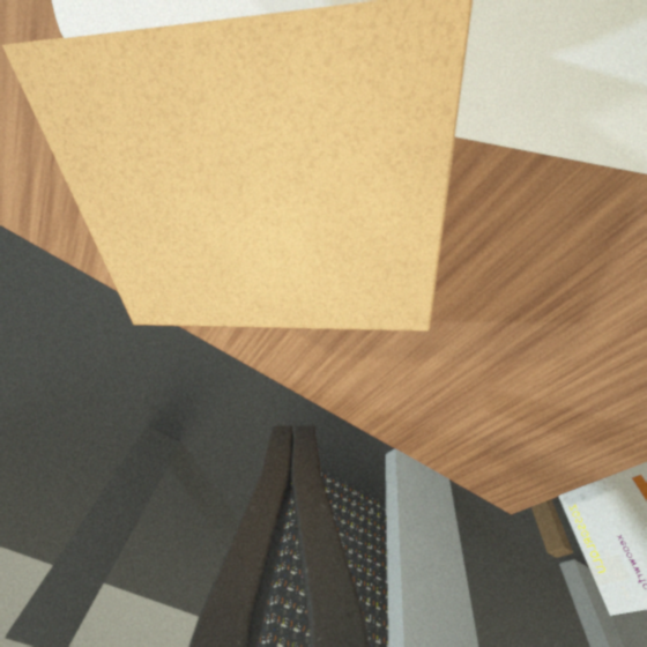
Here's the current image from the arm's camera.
Range to the box seen at column 262, row 160?
A. 9.9 centimetres
B. 33.9 centimetres
C. 18.3 centimetres
D. 62.7 centimetres
Answer: A
Depth order question: does the point at column 508, row 296 come after the point at column 455, row 363 going away from the camera?
A. No
B. Yes
Answer: A
How far back from the lens is the point at column 166, row 153?
A. 10.2 centimetres
B. 21.1 centimetres
Answer: A
Given the point at column 425, row 547 and the point at column 228, row 156, return the one farther from the camera.
A. the point at column 425, row 547
B. the point at column 228, row 156
Answer: A
Is it the point at column 6, row 414 or the point at column 223, row 209 that's farther from the camera?
A. the point at column 6, row 414
B. the point at column 223, row 209
Answer: A
